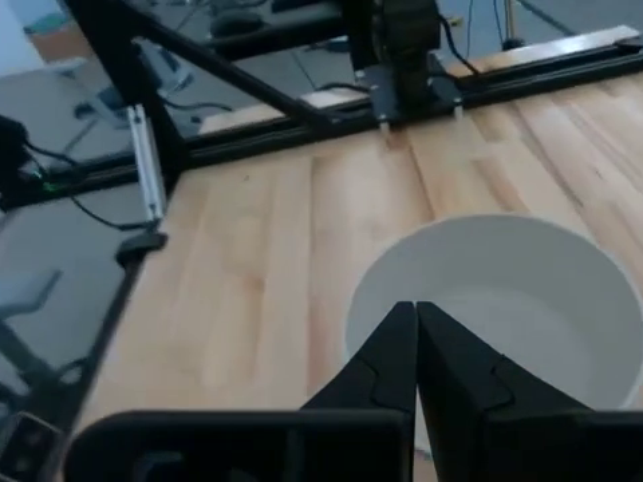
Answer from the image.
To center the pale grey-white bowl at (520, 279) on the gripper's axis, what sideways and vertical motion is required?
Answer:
right: 9.3 cm, down: 8.1 cm
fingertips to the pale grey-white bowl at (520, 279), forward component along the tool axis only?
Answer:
19.6 cm
